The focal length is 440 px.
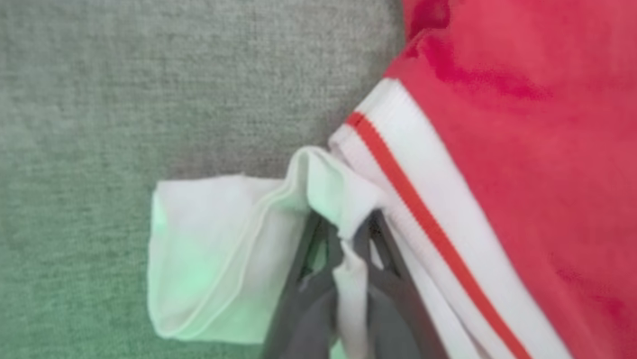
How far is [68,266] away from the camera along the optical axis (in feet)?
0.316

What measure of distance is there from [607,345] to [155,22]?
0.155 metres

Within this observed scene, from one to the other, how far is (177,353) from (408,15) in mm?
96

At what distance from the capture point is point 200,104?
9.6 centimetres

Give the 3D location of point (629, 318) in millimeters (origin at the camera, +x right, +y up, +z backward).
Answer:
(100, -45, -137)

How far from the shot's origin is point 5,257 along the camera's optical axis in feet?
0.305

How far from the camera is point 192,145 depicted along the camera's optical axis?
0.317 feet

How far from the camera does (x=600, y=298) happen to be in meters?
0.134

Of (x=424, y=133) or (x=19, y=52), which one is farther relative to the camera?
(x=424, y=133)

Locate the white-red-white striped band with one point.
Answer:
(423, 192)

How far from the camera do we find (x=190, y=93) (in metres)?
0.095

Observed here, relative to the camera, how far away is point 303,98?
100 mm

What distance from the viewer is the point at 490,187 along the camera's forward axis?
0.359 ft

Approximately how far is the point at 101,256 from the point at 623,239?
14.9 cm

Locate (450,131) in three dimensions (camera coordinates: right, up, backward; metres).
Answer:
(0.033, 0.012, -0.107)
